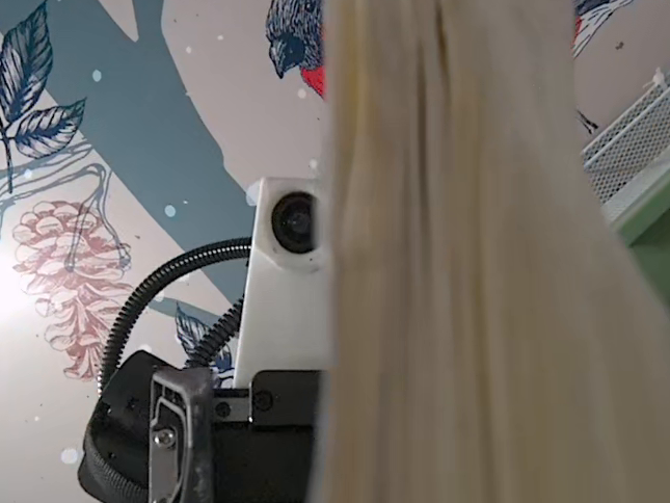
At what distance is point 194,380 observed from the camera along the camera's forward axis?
22.8cm

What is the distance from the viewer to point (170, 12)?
0.73 meters

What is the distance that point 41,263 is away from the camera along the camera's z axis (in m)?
0.73

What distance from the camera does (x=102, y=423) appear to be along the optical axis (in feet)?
1.09

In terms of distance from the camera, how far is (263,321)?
27.9 cm

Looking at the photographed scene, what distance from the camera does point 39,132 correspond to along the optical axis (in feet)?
2.40

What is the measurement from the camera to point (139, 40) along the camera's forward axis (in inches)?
28.73

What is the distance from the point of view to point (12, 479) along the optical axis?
0.72 meters

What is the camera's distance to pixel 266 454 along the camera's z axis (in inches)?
10.25
